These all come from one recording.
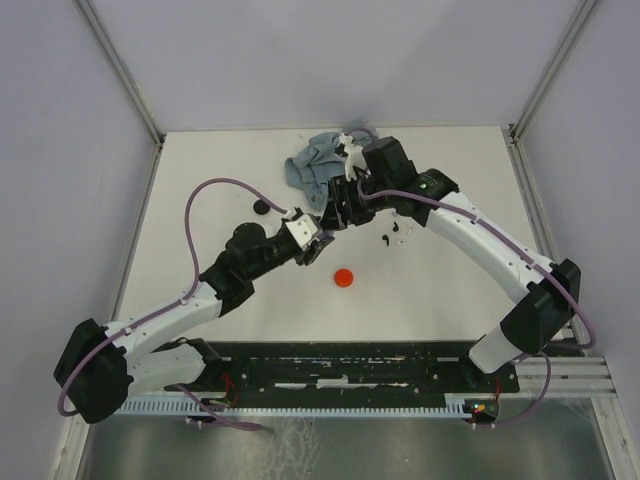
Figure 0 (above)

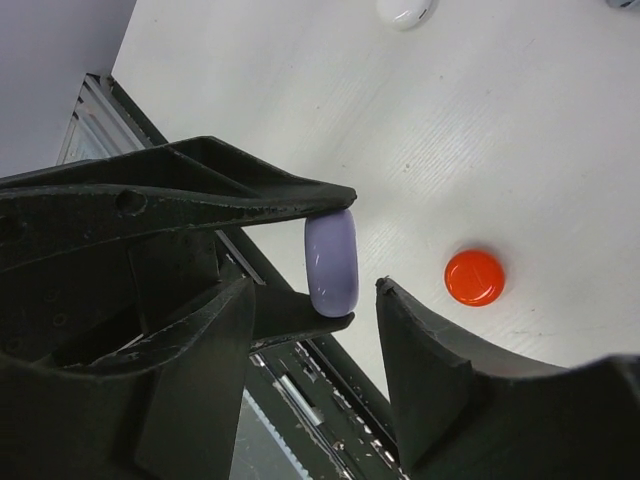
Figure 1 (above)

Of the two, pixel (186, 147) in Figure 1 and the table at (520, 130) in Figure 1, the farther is the table at (520, 130) in Figure 1.
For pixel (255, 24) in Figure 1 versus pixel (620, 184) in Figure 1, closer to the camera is pixel (620, 184) in Figure 1.
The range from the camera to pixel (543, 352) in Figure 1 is 322 mm.
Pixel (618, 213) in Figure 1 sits 285 mm from the camera.
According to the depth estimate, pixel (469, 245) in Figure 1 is 344 mm from the camera.
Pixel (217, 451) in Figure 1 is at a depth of 89 mm.
